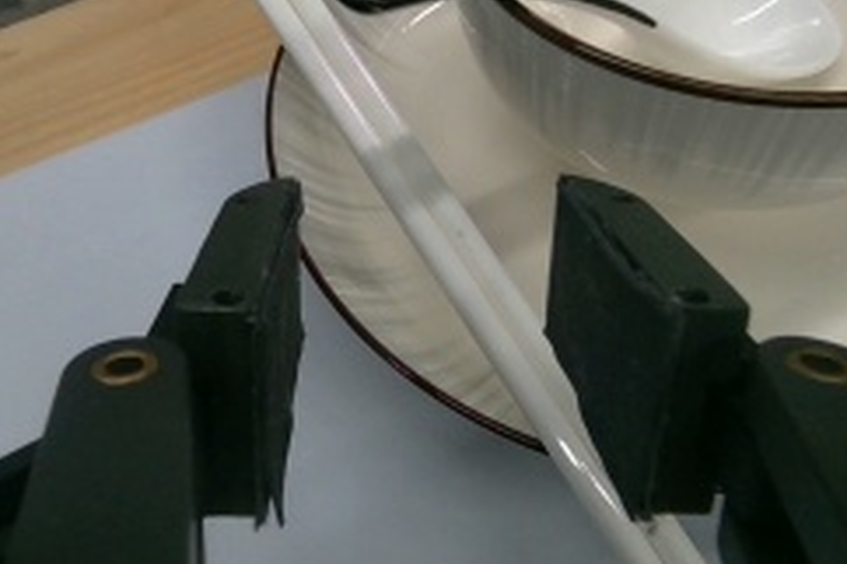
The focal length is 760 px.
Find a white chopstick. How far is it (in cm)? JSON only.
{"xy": [645, 541], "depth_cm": 9.2}
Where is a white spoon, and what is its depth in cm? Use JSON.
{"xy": [750, 26], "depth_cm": 17.6}
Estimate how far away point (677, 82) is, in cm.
11.4
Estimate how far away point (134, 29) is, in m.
0.28
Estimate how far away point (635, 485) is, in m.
0.08
